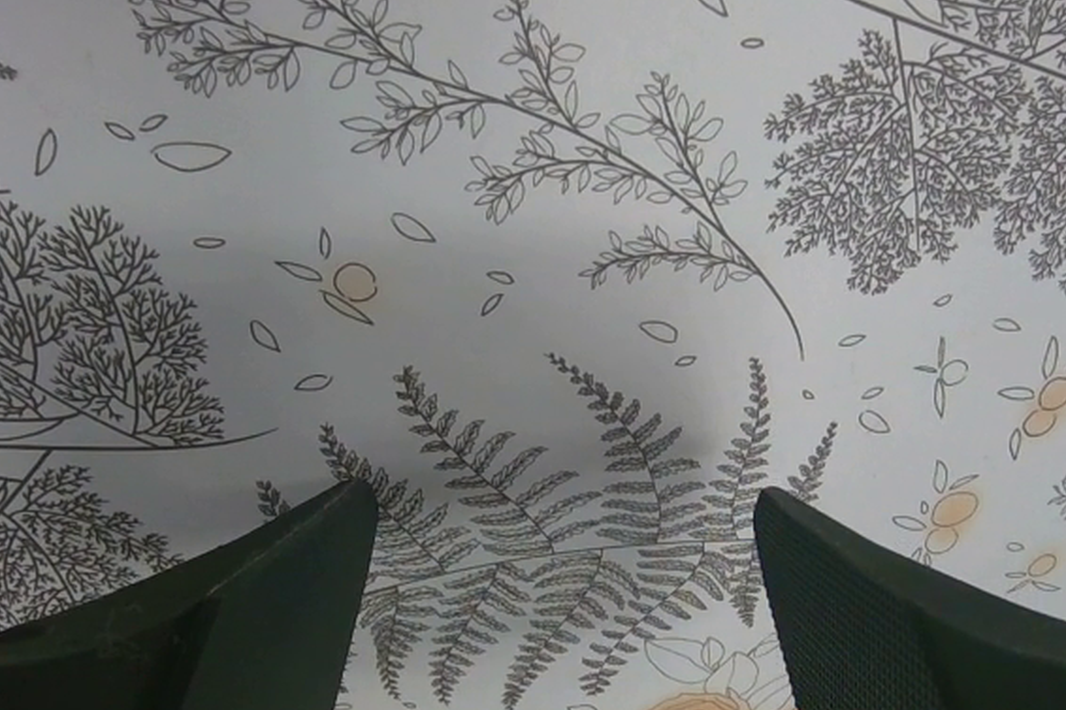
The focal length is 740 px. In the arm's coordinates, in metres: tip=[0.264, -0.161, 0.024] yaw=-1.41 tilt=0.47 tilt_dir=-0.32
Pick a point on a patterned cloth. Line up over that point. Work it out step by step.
Patterned cloth: at (564, 294)
Going straight down, the gripper lands at: (548, 476)
Gap right in the picture ≈ 0.003 m
Gap up in the picture ≈ 0.040 m
Picture right, in the arm's axes = (cos(yaw), sin(yaw)) = (cos(-1.41), sin(-1.41)) = (0.160, -0.987)
Picture up, in the arm's axes = (-sin(yaw), cos(yaw)) = (0.987, 0.160)
Move = gap right * picture right + gap up * picture up = 0.003 * (0.160, -0.987) + 0.040 * (0.987, 0.160) = (0.040, 0.003) m
Target = tip + move = (0.264, -0.161) + (0.040, 0.003) = (0.304, -0.158) m
Length of the move = sqrt(0.040^2 + 0.003^2) = 0.040 m
Lined up already (within 0.02 m)? 0.040 >= 0.02, so no
